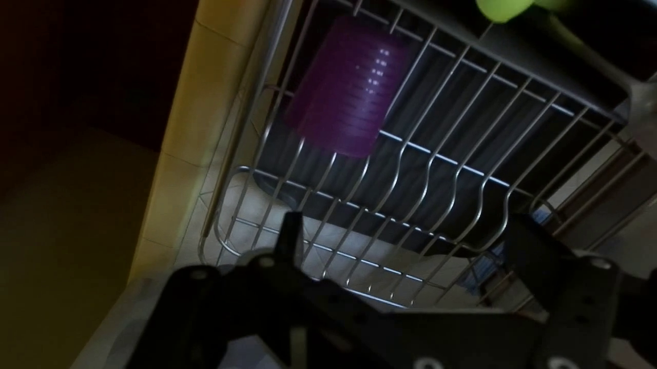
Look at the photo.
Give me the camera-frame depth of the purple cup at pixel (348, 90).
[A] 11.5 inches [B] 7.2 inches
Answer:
[A] 11.5 inches
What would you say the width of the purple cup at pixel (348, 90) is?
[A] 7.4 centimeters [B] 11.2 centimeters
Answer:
[A] 7.4 centimeters
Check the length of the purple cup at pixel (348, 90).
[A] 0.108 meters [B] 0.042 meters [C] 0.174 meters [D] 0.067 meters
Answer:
[A] 0.108 meters
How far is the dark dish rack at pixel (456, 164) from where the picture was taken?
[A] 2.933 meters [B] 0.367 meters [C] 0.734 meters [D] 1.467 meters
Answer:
[B] 0.367 meters
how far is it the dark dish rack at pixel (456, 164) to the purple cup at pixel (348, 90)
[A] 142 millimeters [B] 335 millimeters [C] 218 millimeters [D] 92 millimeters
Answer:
[A] 142 millimeters
